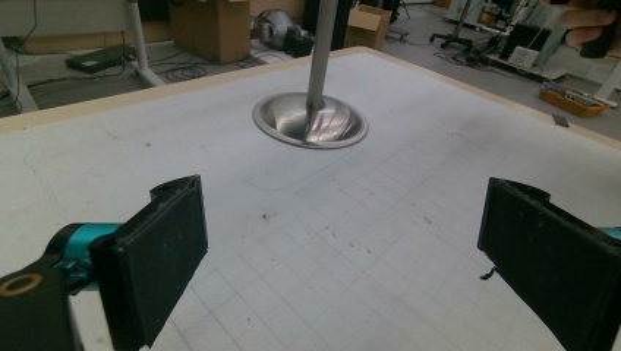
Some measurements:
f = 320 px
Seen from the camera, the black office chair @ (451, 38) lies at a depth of 131 inches.
